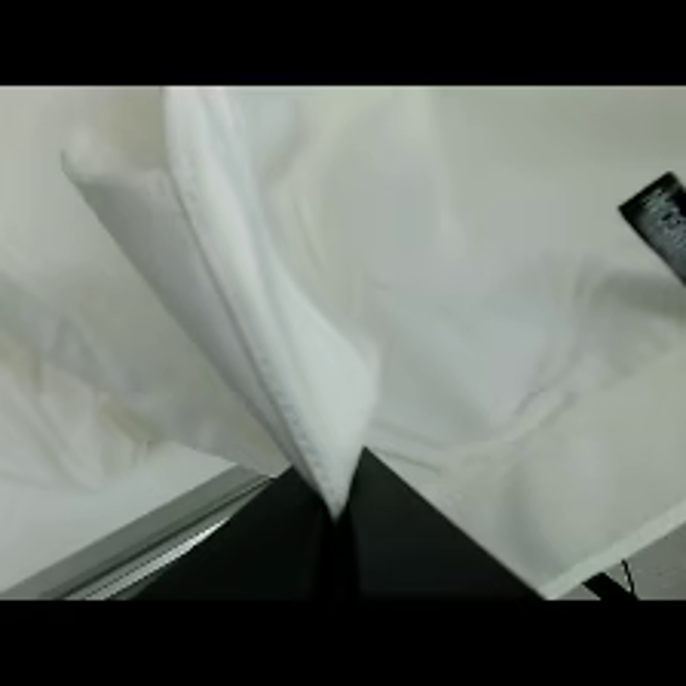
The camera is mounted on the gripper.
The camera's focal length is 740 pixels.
Q1. Is the surface at (75, 136) at less than 500 mm from the camera?
A1. yes

Q2. what depth is the surface at (65, 549) at
Answer in millimeters. Number only.
A2. 342

Q3. The surface at (53, 448) is how far from the camera (millimeters)? Number only.
A3. 300

Q4. What's the z-distance of the surface at (68, 568) from the camera (millimeters)? Number only.
A4. 343

Q5. Along the viewing direction, how far away is the surface at (68, 439) (millimeters)? Number only.
A5. 301

Q6. Which one's nearer, the surface at (19, 124) or the surface at (243, 473)?
A6. surface at (19, 124)

Q7. I need the actual distance from the surface at (19, 124) to the surface at (68, 568), not the on-screen one. Answer in millimeters. Number only.
A7. 198

